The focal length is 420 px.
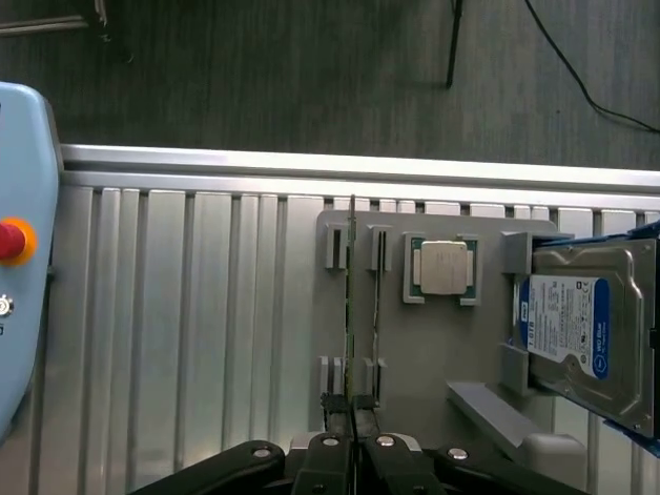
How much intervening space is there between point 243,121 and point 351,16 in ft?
1.50

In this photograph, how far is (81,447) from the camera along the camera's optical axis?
0.34 meters

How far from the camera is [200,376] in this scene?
346 mm

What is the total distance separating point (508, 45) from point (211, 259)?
4.214 feet

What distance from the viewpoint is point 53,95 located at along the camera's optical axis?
3.885ft

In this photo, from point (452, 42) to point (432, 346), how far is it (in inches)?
42.21

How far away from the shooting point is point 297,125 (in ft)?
3.97

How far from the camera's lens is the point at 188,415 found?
1.129 ft

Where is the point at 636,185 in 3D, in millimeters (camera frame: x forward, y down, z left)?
(369, -56, -275)

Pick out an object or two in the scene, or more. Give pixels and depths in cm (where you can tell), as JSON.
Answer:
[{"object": "CPU", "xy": [441, 268], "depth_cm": 33.8}, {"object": "slatted metal table", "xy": [182, 343], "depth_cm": 34.7}, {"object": "silver hard drive", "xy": [585, 336], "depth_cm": 25.3}, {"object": "red button", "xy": [5, 241]}, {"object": "grey holder", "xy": [413, 343], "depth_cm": 34.7}]

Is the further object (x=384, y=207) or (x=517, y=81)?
(x=517, y=81)

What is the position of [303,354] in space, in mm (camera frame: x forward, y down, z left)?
(349, 91, 23)

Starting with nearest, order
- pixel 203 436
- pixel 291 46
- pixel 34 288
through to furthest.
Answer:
pixel 34 288 < pixel 203 436 < pixel 291 46

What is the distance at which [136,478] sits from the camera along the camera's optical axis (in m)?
0.34

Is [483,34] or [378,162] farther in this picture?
[483,34]

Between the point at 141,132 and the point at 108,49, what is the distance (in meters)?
0.27

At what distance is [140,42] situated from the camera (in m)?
1.20

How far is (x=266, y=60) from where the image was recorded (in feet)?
4.00
